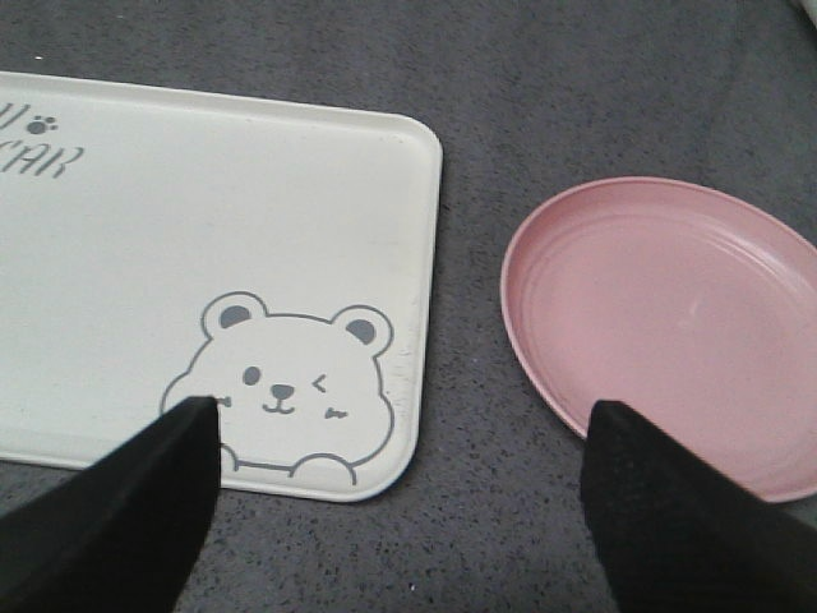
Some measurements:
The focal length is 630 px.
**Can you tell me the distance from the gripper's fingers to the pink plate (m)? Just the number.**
0.290

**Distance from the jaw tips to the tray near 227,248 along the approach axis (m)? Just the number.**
0.258

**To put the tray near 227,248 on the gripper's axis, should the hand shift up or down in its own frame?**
down

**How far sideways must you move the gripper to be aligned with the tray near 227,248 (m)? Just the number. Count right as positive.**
-0.104

